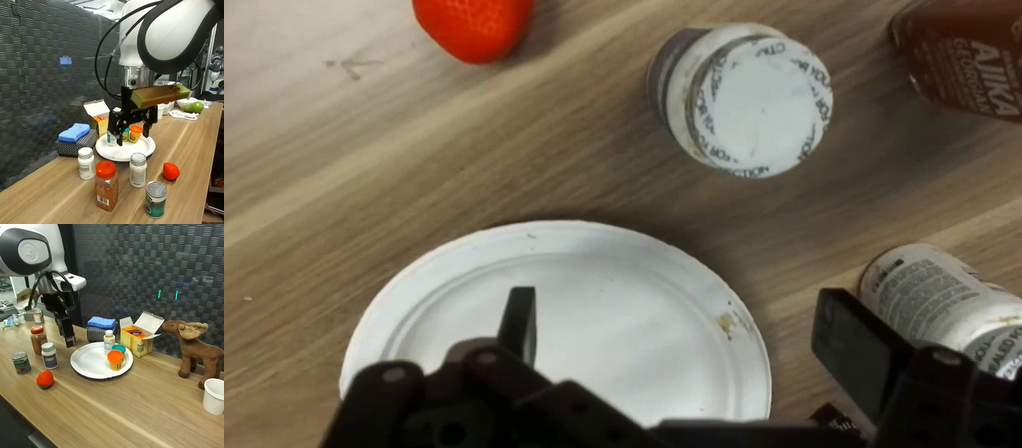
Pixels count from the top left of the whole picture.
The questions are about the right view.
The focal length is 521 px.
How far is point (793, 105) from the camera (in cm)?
14.7
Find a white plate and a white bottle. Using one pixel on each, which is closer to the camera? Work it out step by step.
White plate: pixel (613, 316), depth ~ 26.7 cm
White bottle: pixel (932, 302), depth ~ 21.7 cm
Depths: 21.7 < 26.7
Closer to the camera: white bottle
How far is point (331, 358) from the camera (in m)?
0.279
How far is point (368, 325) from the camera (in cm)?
24.8
